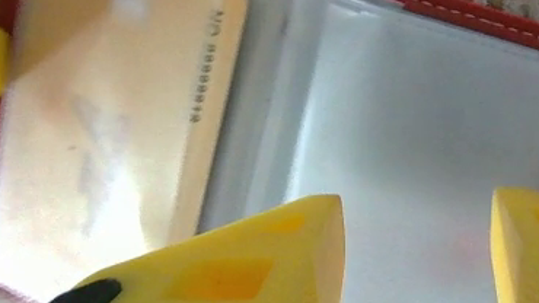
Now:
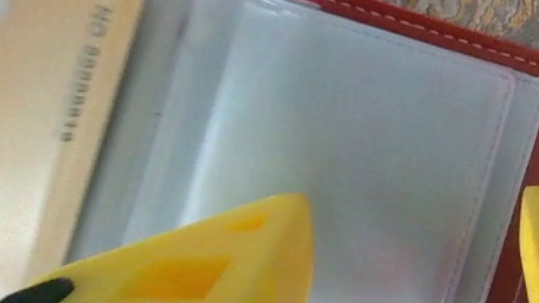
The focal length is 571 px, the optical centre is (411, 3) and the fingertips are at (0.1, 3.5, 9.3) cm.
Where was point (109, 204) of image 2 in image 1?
[233, 174]
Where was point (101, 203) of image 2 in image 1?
[226, 172]
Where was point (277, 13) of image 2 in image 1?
[365, 13]
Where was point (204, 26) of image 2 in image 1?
[302, 24]
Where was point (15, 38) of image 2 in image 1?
[153, 36]
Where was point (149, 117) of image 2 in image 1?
[261, 102]
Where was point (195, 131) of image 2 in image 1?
[297, 115]
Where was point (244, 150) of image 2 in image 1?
[336, 135]
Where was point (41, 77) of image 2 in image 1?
[174, 69]
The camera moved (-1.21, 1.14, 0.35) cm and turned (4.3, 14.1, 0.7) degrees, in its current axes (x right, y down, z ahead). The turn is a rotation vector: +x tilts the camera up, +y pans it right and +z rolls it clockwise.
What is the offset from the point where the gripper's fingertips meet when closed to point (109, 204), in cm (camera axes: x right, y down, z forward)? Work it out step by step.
Match in image 1: (233, 174)
Lens distortion: small
Corrected for the turn = (233, 174) rotated by (-4.3, -14.1, -0.7) degrees = (57, 249)
Parallax in x = 57 - 109 = -52 px
Pixels from centre = 57 - 411 = -354 px
Depth = (focal length * move right - pixels from centre * move ahead) / parallax = (571 * (-1.21) - (-354) * 0.35) / (-52) = (-690.91 - (-123.9)) / (-52) = -567.01 / (-52) = 10.9 cm
Right of the camera = (x - centre x) * depth / focal length = (109 - 411) * 10.9 / 571 = -5.8 cm
Down from the camera = (y - centre y) * depth / focal length = (204 - 3) * 10.9 / 571 = 3.8 cm
From the fingertips = (right, down, depth) - fingertips = (-5.8, 3.8, 10.9) - (0.1, 3.5, 9.3) = (-5.9, 0.3, 1.6) cm
Is that point where the fingertips would close? no
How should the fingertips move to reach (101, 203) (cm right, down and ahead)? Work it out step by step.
Match in image 1: (226, 172)
Lens distortion: small
Corrected for the turn = (226, 172) rotated by (-4.3, -14.1, -0.7) degrees = (48, 248)
Parallax in x = 48 - 101 = -53 px
Pixels from centre = 48 - 411 = -363 px
Depth = (focal length * move right - pixels from centre * move ahead) / parallax = (571 * (-1.21) - (-363) * 0.35) / (-53) = (-690.91 - (-127.05)) / (-53) = -563.86 / (-53) = 10.6 cm
Right of the camera = (x - centre x) * depth / focal length = (101 - 411) * 10.6 / 571 = -5.8 cm
Down from the camera = (y - centre y) * depth / focal length = (203 - 3) * 10.6 / 571 = 3.7 cm
From the fingertips = (right, down, depth) - fingertips = (-5.8, 3.7, 10.6) - (0.1, 3.5, 9.3) = (-5.9, 0.2, 1.3) cm
Is that point where the fingertips would close? no
